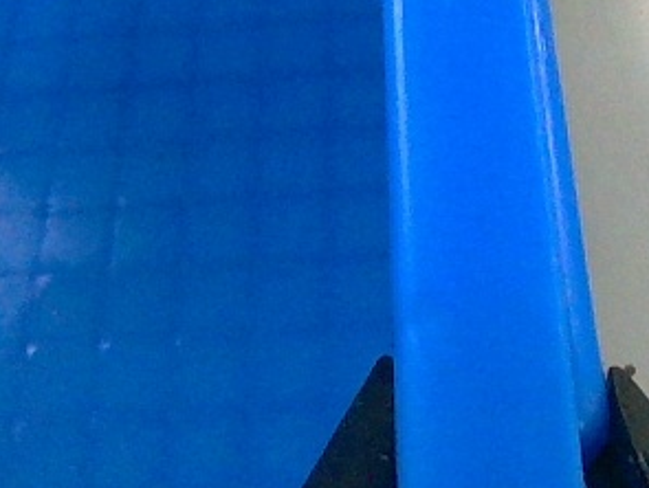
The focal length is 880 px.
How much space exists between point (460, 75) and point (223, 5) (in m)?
0.215

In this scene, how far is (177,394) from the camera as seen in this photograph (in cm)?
24.5

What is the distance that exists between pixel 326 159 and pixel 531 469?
0.644ft

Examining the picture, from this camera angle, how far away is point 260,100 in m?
0.273

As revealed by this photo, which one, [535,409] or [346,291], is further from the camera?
[346,291]

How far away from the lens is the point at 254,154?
268 millimetres

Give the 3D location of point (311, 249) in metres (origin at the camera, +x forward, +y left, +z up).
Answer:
(0.255, 0.003, -0.001)

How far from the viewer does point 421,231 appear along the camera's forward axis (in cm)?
8.0

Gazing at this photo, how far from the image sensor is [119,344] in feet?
0.829

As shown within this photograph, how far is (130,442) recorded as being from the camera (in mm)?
242

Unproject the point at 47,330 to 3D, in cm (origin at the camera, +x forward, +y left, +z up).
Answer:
(25.8, 7.7, -2.4)

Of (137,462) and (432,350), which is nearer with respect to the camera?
(432,350)

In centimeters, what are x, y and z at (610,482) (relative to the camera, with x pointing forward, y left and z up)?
(8.4, -2.7, -2.3)

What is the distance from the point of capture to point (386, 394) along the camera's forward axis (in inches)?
3.31

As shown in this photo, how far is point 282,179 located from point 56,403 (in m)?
0.087

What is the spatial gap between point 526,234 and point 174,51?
224mm

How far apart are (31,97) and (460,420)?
0.245 m

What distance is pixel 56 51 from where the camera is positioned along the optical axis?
291 mm

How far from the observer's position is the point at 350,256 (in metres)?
0.252

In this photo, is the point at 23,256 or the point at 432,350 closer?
the point at 432,350
